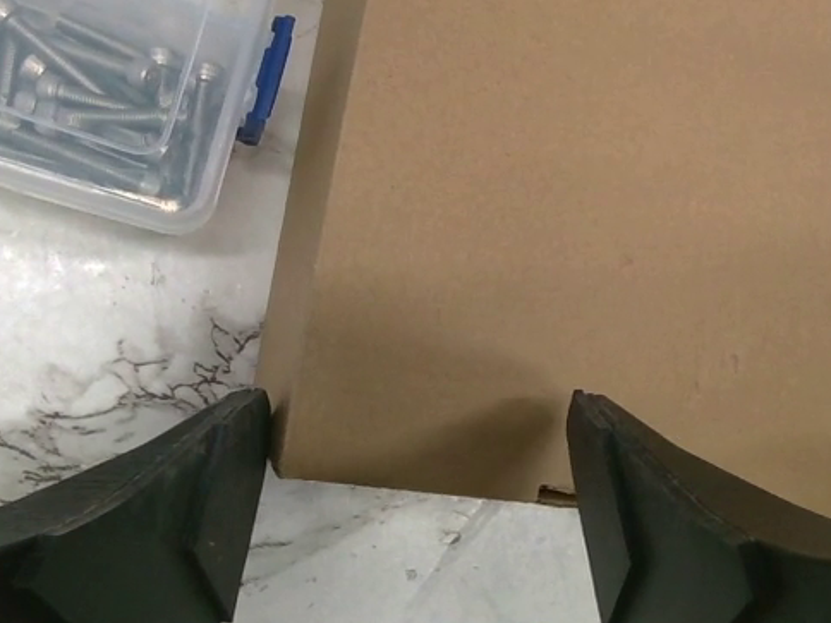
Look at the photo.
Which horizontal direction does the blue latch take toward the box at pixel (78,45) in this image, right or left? left
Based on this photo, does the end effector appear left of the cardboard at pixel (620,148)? yes
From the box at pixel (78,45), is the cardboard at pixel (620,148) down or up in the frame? down
